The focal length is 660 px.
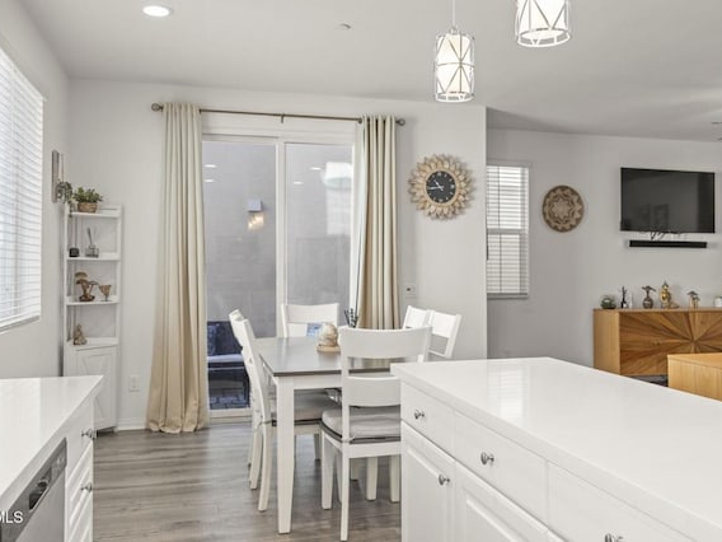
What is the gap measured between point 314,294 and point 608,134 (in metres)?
3.68

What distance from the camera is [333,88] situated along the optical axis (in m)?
5.24

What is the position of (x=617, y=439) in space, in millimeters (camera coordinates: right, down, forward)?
(488, 321, 1248)

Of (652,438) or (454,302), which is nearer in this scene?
(652,438)

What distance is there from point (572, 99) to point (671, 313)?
2.55 m

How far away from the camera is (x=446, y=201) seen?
565cm

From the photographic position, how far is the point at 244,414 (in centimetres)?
531

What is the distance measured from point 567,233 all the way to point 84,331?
471 centimetres

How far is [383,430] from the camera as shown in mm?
3006

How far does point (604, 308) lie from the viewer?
6.83 m

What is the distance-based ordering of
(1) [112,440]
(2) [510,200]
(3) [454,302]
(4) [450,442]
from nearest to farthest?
(4) [450,442], (1) [112,440], (3) [454,302], (2) [510,200]

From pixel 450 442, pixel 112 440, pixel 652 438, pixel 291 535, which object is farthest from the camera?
pixel 112 440

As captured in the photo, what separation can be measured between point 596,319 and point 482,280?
1851 millimetres

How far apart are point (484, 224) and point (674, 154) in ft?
9.49

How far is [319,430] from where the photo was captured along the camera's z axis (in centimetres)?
326

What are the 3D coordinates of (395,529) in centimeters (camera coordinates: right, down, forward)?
(16, 118, 300)

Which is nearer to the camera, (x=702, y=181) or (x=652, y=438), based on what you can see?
(x=652, y=438)

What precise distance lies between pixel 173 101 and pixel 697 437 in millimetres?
4723

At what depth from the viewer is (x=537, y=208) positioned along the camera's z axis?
6.81m

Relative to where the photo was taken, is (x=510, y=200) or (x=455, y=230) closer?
(x=455, y=230)

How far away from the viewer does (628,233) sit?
7.04m

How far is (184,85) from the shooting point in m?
5.15

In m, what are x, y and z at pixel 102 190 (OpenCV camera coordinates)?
(-1.95, -0.61, 5.02)
